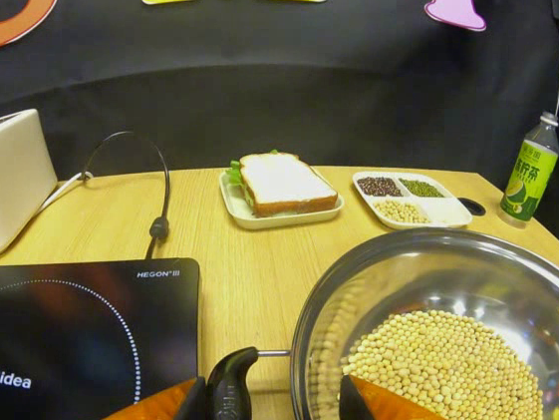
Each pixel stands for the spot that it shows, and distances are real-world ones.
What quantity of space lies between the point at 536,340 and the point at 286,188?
312 millimetres

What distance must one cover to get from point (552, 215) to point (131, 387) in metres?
0.88

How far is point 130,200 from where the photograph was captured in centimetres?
40.2

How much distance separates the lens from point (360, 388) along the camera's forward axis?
0.12 metres

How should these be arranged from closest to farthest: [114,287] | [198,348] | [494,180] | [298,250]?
[198,348]
[114,287]
[298,250]
[494,180]

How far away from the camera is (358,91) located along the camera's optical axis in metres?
0.56

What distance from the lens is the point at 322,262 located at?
0.985ft

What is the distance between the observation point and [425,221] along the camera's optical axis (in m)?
0.35

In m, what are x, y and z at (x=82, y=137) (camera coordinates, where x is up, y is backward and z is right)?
(0.163, -0.491, -0.357)

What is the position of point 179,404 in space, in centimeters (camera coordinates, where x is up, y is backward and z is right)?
(-8.8, -10.2, -4.1)

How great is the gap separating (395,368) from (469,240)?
0.12 meters

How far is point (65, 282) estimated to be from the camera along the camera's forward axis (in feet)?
0.67

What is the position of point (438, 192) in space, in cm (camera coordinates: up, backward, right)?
(3.6, -42.7, 23.3)

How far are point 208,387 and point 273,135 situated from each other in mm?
519

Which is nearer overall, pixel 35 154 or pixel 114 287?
pixel 114 287

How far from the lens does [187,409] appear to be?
3.88 inches

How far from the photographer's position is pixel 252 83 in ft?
1.72

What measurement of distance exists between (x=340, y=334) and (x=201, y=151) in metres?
0.47

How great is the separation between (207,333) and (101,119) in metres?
0.48

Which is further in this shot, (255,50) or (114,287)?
(255,50)

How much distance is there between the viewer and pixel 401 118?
580 millimetres

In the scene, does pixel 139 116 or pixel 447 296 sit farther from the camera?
pixel 139 116

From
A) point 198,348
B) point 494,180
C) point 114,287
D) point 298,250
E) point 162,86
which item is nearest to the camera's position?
point 198,348
